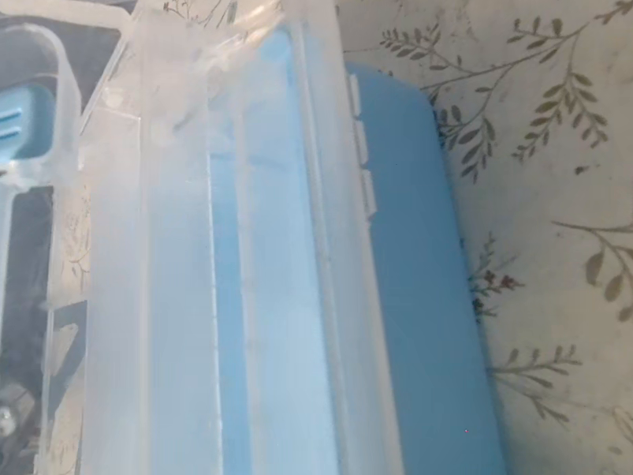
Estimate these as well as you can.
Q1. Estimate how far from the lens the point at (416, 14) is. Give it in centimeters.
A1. 24.7 cm

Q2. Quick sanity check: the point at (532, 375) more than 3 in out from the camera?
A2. yes

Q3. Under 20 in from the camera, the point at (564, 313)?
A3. yes

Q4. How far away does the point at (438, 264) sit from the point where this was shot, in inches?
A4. 7.9 in

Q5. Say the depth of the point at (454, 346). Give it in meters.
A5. 0.192 m

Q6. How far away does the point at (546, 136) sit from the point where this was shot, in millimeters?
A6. 198 mm

